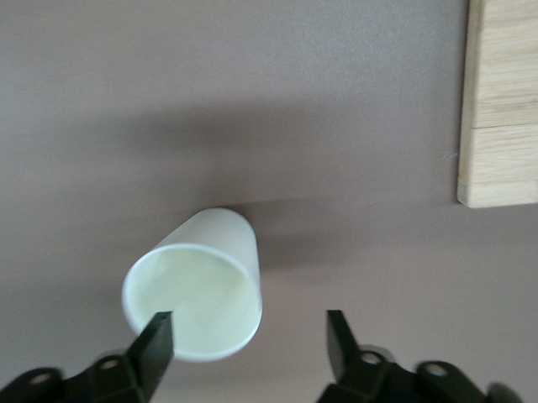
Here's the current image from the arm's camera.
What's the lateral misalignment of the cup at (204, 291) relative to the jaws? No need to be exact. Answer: left: 0.03 m
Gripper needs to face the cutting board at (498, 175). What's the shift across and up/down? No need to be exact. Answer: right: 0.16 m, up: 0.07 m
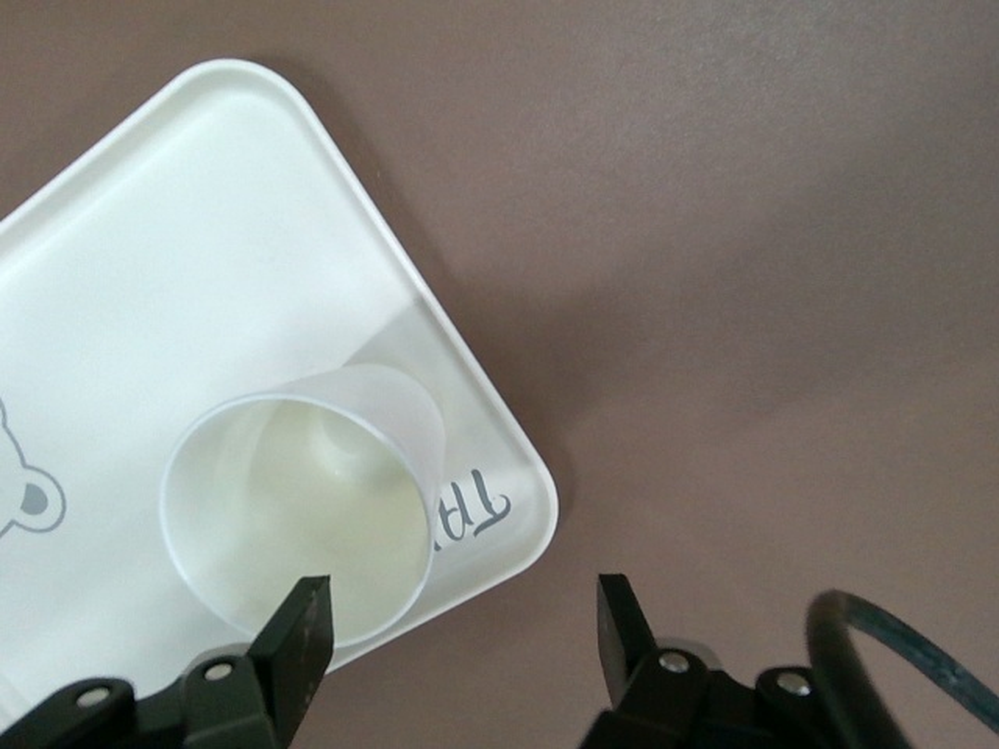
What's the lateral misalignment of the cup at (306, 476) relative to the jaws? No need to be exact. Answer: left: 0.06 m
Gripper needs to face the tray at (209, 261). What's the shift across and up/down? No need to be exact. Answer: left: 0.10 m, up: 0.10 m
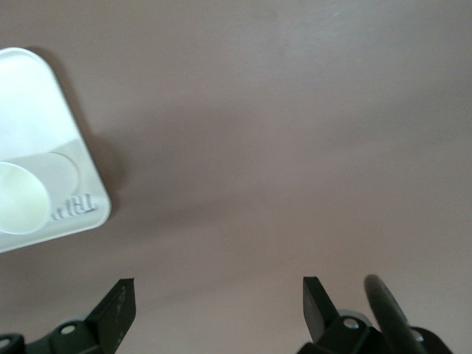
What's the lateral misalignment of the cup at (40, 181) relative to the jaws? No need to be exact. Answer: left: 0.18 m
